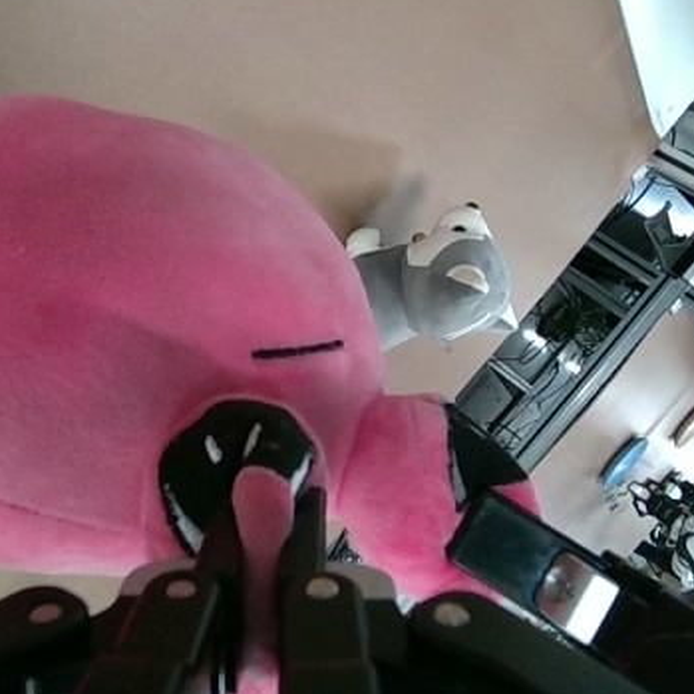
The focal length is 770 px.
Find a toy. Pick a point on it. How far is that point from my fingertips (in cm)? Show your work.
Where the fingertips would meet: pixel (270, 560), depth ≈ 16.4 cm
Toy: pixel (16, 343), depth ≈ 17.9 cm
Ahead = object depth − fingertip depth = 17.9 − 16.4 = 1.5 cm
Right of the fingertips ≈ -6.0 cm
Down from the fingertips ≈ -4.5 cm
Total distance = √(ahead² + right² + down²) = √(1.5² + (-6.0)² + (-4.5)²) = 7.6 cm
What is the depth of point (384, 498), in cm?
21.6
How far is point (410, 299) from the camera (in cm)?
73.3
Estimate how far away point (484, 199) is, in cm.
91.1
